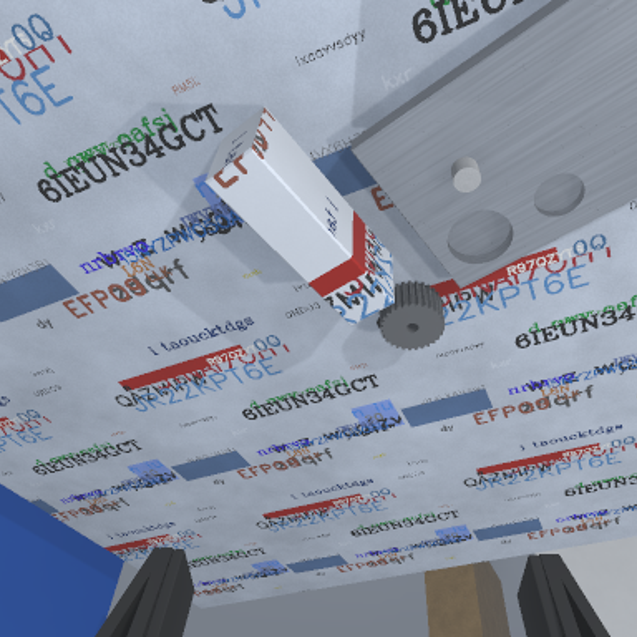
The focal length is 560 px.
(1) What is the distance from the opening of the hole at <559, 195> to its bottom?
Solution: Roughly 0.4 cm.
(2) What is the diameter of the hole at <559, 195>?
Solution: Roughly 1.9 cm.
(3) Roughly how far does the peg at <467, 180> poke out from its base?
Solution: Roughly 0.8 cm.
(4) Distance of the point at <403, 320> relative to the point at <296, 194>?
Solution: Roughly 8.6 cm.
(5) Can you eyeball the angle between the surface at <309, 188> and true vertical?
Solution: Roughly 0 degrees.
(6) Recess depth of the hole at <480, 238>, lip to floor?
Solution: Roughly 0.6 cm.
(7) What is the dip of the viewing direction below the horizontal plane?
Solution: Roughly 47 degrees.
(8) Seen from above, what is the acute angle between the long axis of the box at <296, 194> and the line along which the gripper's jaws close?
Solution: Roughly 53 degrees.
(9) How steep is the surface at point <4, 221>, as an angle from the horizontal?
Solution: Roughly 0 degrees.
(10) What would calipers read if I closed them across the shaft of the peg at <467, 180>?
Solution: Roughly 1.0 cm.
